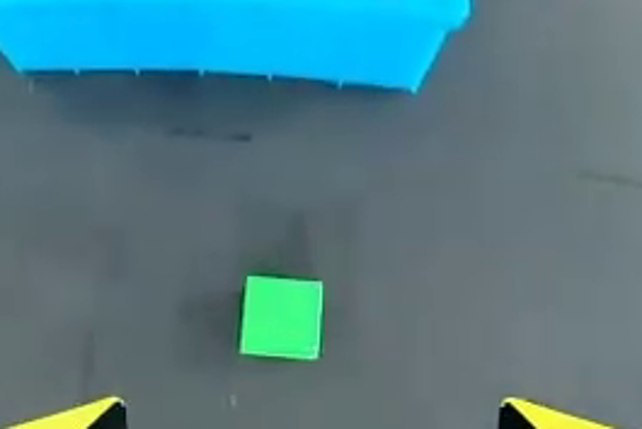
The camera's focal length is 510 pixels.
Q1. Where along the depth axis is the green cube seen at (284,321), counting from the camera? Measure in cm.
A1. 18.7 cm

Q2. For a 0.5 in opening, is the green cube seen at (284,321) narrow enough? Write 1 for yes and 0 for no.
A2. 0

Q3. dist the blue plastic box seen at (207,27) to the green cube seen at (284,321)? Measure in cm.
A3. 12.4 cm

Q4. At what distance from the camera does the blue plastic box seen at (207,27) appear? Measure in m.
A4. 0.200 m

